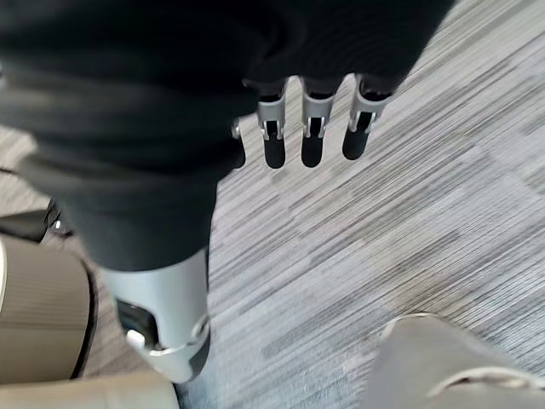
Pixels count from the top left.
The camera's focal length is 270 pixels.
Find which of the spot at pixel x=141, y=279 and the spot at pixel x=289, y=319 lies farther from the camera.
a. the spot at pixel x=141, y=279
b. the spot at pixel x=289, y=319
b. the spot at pixel x=289, y=319

Find which of the spot at pixel x=170, y=324 and the spot at pixel x=207, y=364 lies farther from the camera.
a. the spot at pixel x=207, y=364
b. the spot at pixel x=170, y=324
a. the spot at pixel x=207, y=364

Find which of the spot at pixel x=220, y=378 and the spot at pixel x=97, y=100 lies farther from the camera.
a. the spot at pixel x=97, y=100
b. the spot at pixel x=220, y=378
b. the spot at pixel x=220, y=378

what is distance of the spot at pixel x=503, y=296 to the camera
a. 0.227 m
b. 1.058 m
c. 0.490 m
c. 0.490 m

Not the pixel distance, the real one: how far is the spot at pixel x=289, y=319 from the spot at pixel x=97, y=100?
a. 2.048 m
b. 0.638 m
c. 3.669 m
d. 1.143 m
b. 0.638 m

